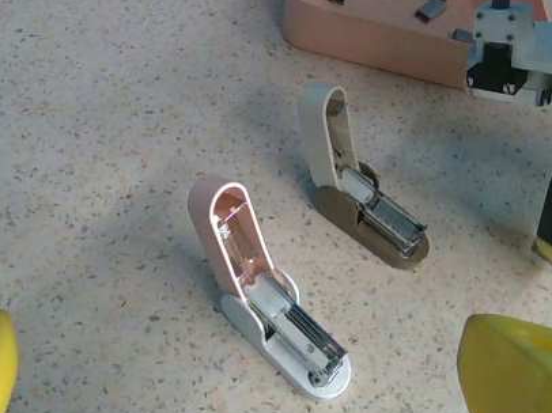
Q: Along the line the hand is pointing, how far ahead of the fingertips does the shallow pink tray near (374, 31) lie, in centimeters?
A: That'd be 26.5 cm.
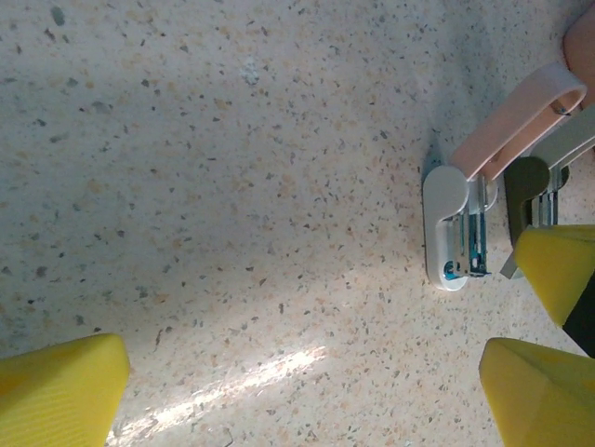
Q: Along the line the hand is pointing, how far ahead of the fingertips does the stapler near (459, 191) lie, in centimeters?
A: That'd be 9.6 cm.
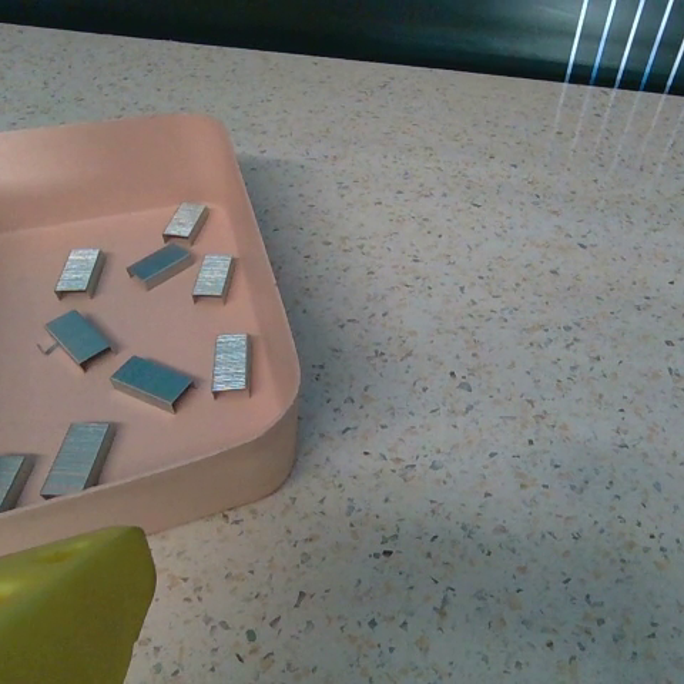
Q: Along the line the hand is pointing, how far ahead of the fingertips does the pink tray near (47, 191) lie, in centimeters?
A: That'd be 18.3 cm.
